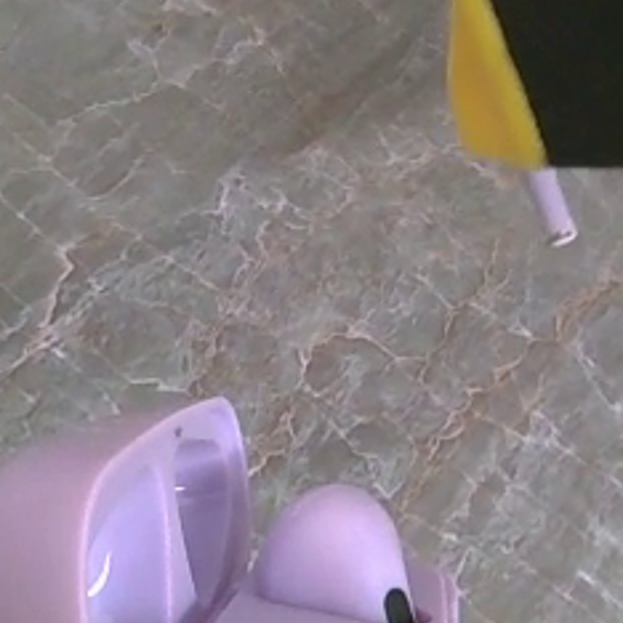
> Which is horizontally closer to the right edge of the image, the lilac earbud near (334, 557) or the lid near (107, 539)?
the lilac earbud
> To guard the lid near (107, 539) against a sideways collision with the lilac earbud near (334, 557), on which side of the lid near (107, 539) should a bumper go, right or left?
right
